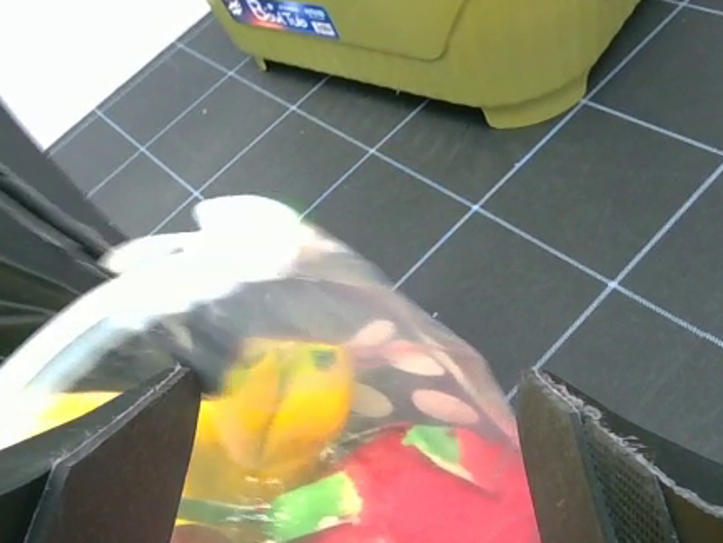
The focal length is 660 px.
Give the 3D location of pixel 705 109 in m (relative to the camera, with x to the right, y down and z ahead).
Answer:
(0.212, -0.100, 0.405)

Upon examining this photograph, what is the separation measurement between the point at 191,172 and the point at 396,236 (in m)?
0.212

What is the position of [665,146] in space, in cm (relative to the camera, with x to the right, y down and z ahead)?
(18.5, -7.6, 39.9)

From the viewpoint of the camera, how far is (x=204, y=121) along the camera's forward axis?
0.588m

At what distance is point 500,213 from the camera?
16.28 inches

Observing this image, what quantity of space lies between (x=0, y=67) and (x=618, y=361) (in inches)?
24.34

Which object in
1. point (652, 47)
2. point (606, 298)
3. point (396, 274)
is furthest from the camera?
point (652, 47)

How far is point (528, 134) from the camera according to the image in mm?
444

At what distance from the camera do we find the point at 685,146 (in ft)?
1.293

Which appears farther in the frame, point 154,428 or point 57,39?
point 57,39

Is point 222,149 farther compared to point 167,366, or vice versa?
point 222,149

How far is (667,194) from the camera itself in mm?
379

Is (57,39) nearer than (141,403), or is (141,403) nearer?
(141,403)

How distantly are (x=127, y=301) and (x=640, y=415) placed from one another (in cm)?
26.4

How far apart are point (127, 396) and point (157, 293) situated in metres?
0.023

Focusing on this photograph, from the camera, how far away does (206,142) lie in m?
0.569

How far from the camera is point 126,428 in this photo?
0.106 meters

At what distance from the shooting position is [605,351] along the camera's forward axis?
0.337m

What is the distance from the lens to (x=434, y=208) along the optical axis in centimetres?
43.5

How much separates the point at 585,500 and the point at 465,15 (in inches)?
12.84

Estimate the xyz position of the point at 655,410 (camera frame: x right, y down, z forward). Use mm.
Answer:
(142, 67, 310)

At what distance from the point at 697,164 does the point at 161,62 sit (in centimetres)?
52.0

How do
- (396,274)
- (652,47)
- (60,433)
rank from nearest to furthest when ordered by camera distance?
(60,433) → (396,274) → (652,47)
